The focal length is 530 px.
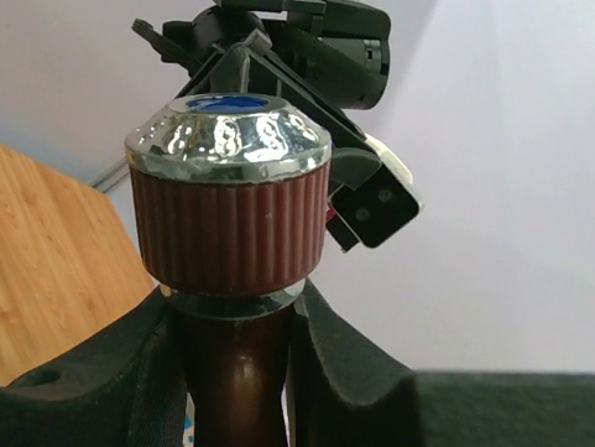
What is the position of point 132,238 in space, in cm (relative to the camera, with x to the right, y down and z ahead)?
(-32.0, 2.9, 101.3)

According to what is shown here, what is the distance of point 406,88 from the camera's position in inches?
37.95

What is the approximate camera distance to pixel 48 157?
897mm

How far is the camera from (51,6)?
0.69m

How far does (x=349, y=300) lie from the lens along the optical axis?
90.3 cm

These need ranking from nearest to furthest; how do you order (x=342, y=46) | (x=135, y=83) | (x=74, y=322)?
(x=342, y=46)
(x=74, y=322)
(x=135, y=83)

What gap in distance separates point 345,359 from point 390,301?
2.688 ft

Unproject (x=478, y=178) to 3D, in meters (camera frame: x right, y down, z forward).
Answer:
(0.294, -0.074, 0.891)

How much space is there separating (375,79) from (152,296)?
0.864 feet

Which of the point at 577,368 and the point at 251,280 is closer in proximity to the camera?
the point at 251,280

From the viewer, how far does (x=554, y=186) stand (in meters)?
0.85

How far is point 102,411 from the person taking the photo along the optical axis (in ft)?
0.19

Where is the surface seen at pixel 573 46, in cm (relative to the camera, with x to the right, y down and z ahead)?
(45.3, -29.2, 89.6)

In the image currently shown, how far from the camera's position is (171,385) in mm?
97

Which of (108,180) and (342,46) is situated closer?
(342,46)

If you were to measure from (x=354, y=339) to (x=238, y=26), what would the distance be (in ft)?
0.84

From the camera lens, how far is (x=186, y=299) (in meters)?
0.10

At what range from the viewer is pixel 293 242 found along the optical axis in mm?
97

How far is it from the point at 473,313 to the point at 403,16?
1.819ft

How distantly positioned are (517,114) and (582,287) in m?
0.29

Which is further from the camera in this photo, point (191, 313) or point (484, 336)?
point (484, 336)

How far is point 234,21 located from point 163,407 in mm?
264

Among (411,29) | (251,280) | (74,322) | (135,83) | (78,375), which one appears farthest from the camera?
(411,29)
